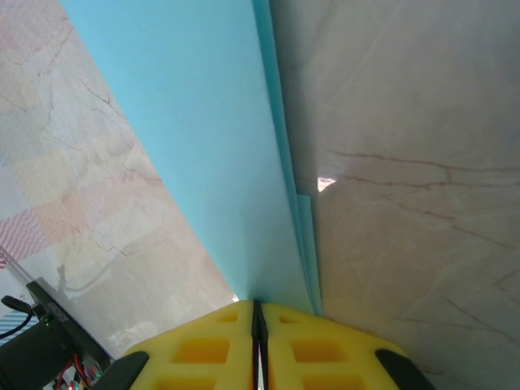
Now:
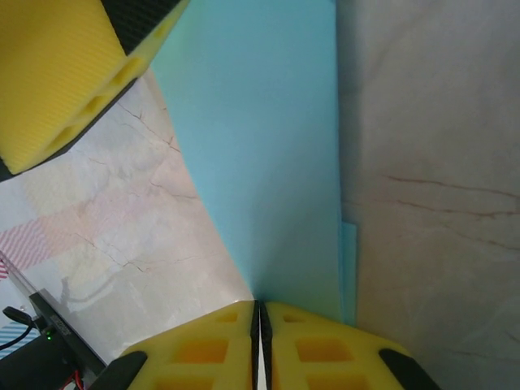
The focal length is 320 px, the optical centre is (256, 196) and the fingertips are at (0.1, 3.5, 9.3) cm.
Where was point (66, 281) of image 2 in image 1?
[62, 270]
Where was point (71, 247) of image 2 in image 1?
[60, 235]
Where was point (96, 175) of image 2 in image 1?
[74, 162]
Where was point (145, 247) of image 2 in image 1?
[125, 231]
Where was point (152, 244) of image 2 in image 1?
[132, 228]
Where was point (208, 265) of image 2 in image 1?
[183, 246]
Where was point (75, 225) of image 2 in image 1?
[61, 212]
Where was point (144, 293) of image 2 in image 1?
[129, 277]
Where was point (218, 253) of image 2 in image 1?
[190, 234]
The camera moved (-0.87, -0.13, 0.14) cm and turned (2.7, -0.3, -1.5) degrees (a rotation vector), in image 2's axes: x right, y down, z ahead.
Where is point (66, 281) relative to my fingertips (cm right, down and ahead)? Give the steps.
Same point in image 1: (62, 270)
Lens distortion: small
With the camera's turn undone = (62, 270) rotated by (-2.7, 0.3, 1.5) degrees = (60, 281)
Parallax in x = 60 - 66 = -6 px, too small to triangulate
Depth by eye ≈ 26.4 cm
Right of the camera ≈ -15.8 cm
Down from the camera ≈ 7.1 cm
From the fingertips = (right, down, depth) - fingertips = (-15.8, 7.1, 26.4) - (0.1, 3.5, 9.3) = (-15.9, 3.6, 17.1) cm
Between the fingers? no
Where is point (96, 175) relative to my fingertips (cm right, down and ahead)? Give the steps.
Same point in image 1: (74, 162)
Lens distortion: small
With the camera's turn undone = (74, 162) rotated by (-2.7, 0.3, 1.5) degrees = (78, 173)
Parallax in x = 78 - 96 = -18 px
Pixels from centre = 78 - 256 = -178 px
Depth = (focal length * move right - pixels from centre * move ahead) / parallax = (320 * (-0.87) - (-178) * 0.14) / (-18) = (-278.4 - (-24.92)) / (-18) = -253.48 / (-18) = 14.1 cm
Right of the camera = (x - centre x) * depth / focal length = (96 - 256) * 14.1 / 320 = -7.0 cm
Down from the camera = (y - centre y) * depth / focal length = (175 - 196) * 14.1 / 320 = -0.9 cm
From the fingertips = (right, down, depth) - fingertips = (-7.0, -0.9, 14.1) - (0.1, 3.5, 9.3) = (-7.1, -4.4, 4.8) cm
Between the fingers? no
